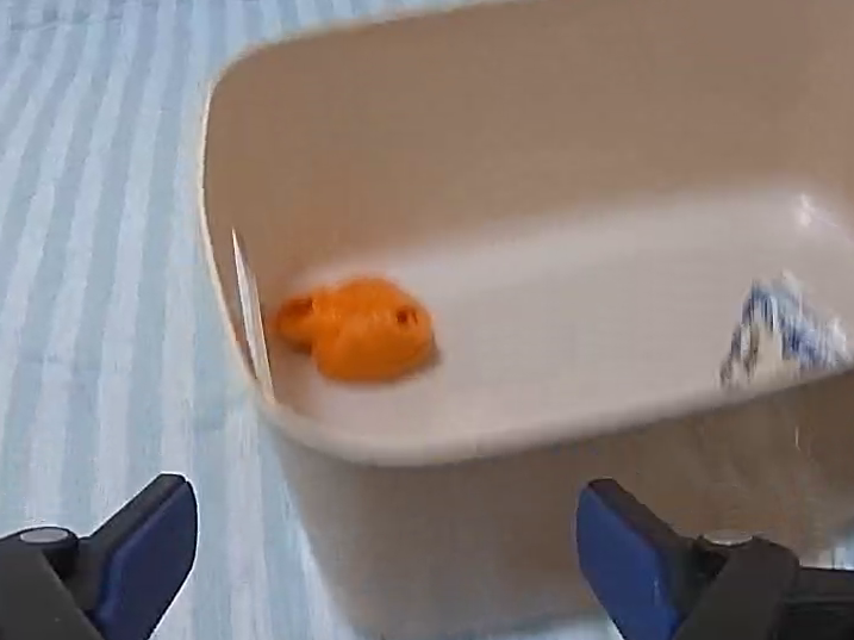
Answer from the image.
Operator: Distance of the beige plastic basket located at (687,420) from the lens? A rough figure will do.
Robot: 7 in
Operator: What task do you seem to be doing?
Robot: I seem to be putting small items into a bin or taking them out of it.
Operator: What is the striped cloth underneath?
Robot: The beige bin
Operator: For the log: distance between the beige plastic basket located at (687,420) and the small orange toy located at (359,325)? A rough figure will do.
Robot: 7 in
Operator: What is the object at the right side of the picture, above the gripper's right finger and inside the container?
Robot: A crumpled-looking blue and white item
